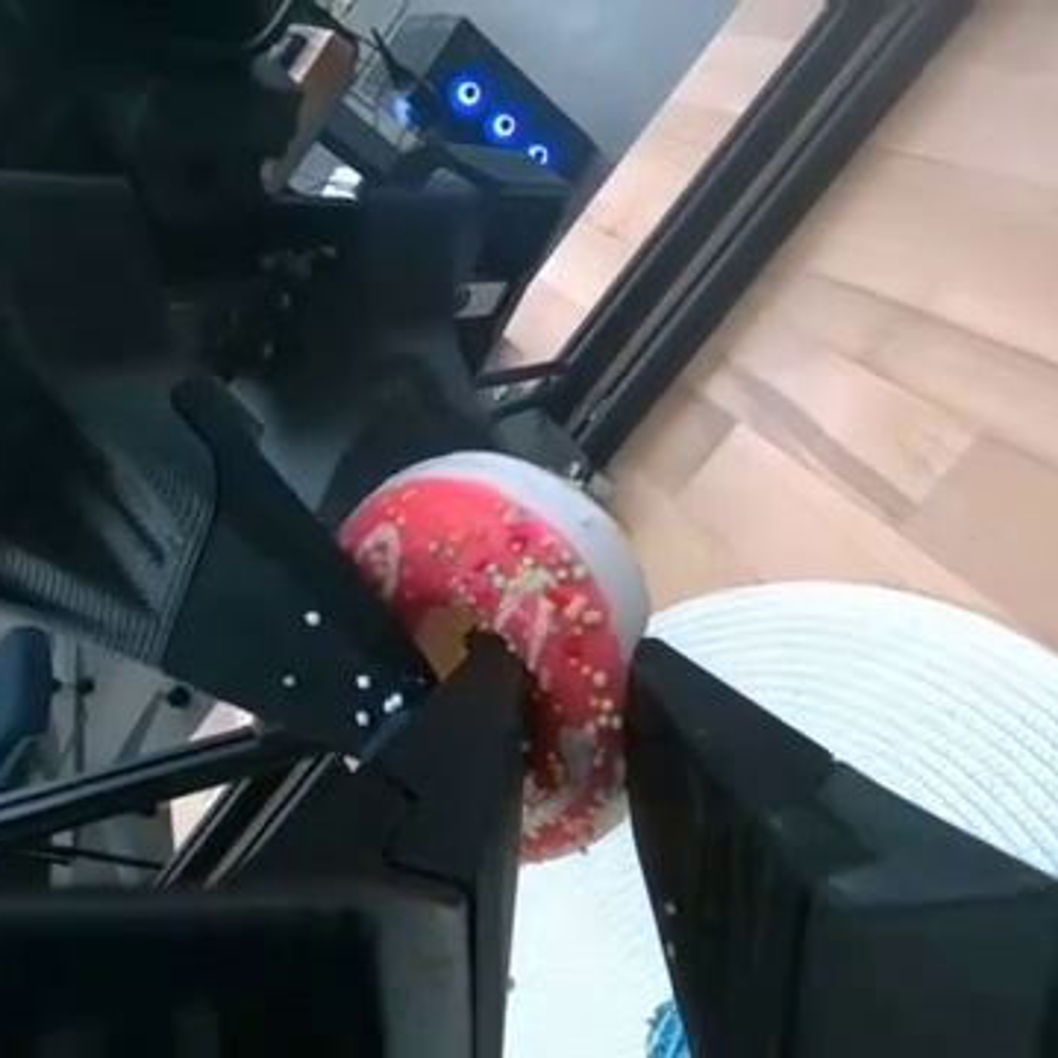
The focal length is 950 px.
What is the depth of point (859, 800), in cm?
6.9
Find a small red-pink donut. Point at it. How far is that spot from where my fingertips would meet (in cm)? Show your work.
Where the fingertips would meet: pixel (591, 691), depth ~ 10.9 cm
Small red-pink donut: pixel (477, 539), depth ~ 10.7 cm
Ahead = object depth - fingertip depth = 10.7 - 10.9 = -0.2 cm
Right of the fingertips ~ -1.3 cm
Down from the fingertips ~ -1.7 cm
Straight-line distance = sqrt(ahead**2 + right**2 + down**2) = sqrt((-0.2)**2 + (-1.3)**2 + (-1.7)**2) = 2.1 cm
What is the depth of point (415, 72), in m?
2.46
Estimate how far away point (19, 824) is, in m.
0.49
